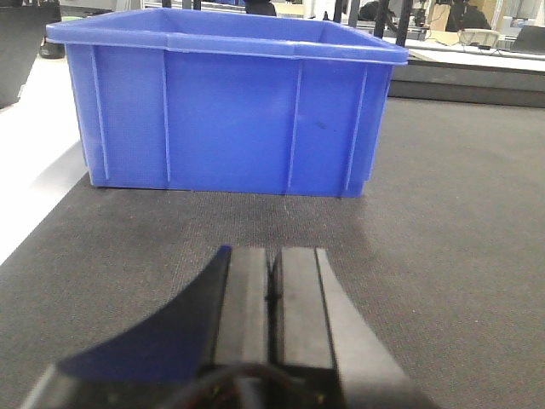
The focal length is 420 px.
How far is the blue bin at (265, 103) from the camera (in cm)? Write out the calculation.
Actual size: about 32.3 cm
Edge pixels: (73, 95), (384, 108)
Apparent size = sqrt((384 - 73)^2 + (108 - 95)^2) = 311 px
Distance from the camera = focal length * actual size / apparent size = 420 * 32.3 / 311 = 43.6 cm
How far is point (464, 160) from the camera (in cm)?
66.2
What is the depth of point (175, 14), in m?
0.774
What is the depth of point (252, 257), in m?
0.107
